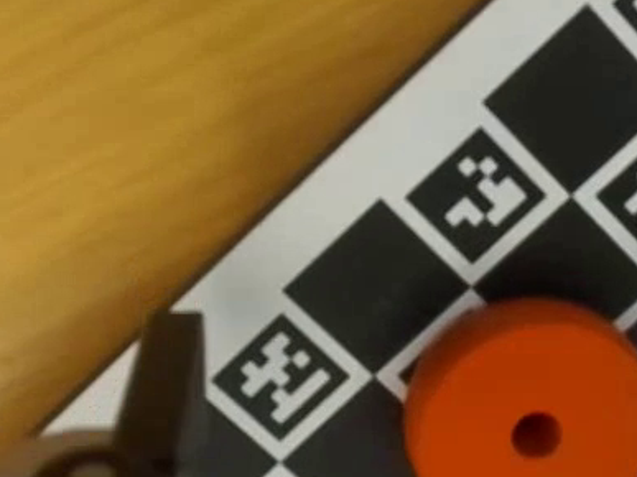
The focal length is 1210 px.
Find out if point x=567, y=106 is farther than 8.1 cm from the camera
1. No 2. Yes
2
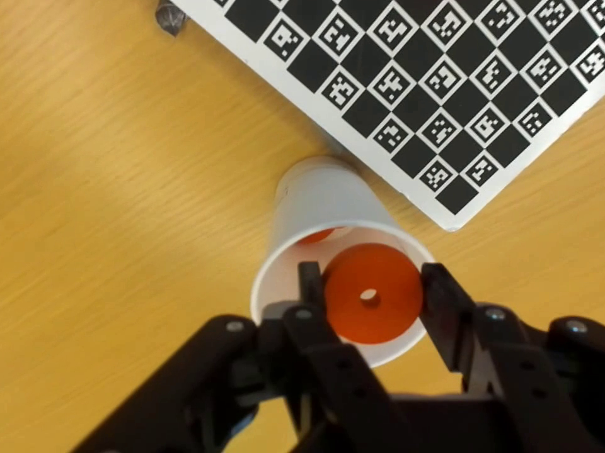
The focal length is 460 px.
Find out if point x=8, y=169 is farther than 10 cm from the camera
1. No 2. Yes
2
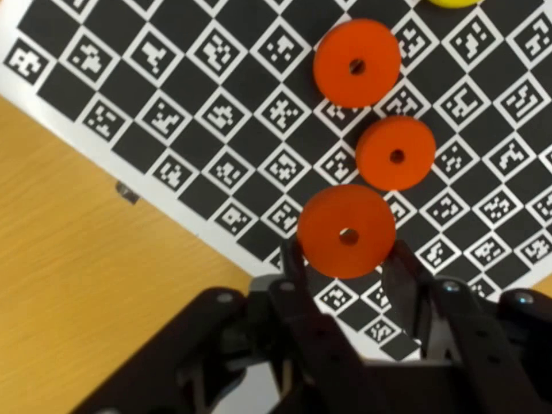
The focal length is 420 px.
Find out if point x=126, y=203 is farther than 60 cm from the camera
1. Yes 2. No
2
